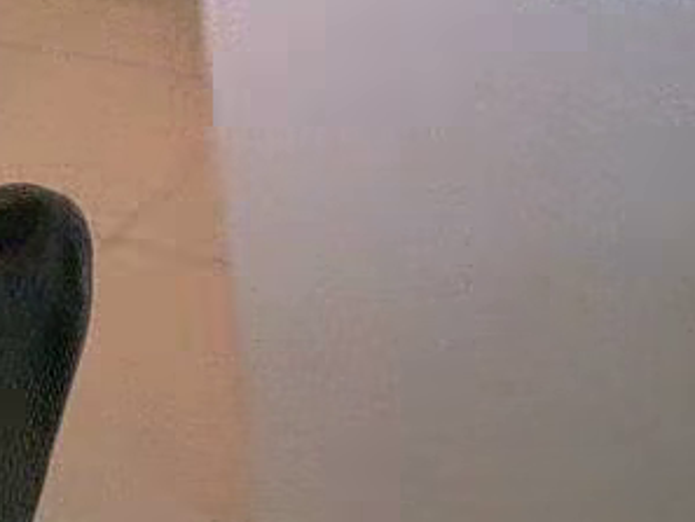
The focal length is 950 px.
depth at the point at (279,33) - 0.657 meters
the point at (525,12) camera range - 0.586 meters
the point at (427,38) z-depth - 0.620 meters
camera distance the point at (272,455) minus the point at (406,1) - 0.374 meters
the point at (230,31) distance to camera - 0.669 meters
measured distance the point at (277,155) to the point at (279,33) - 0.107 meters
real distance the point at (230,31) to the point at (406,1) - 0.138 meters
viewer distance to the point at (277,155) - 0.729 meters
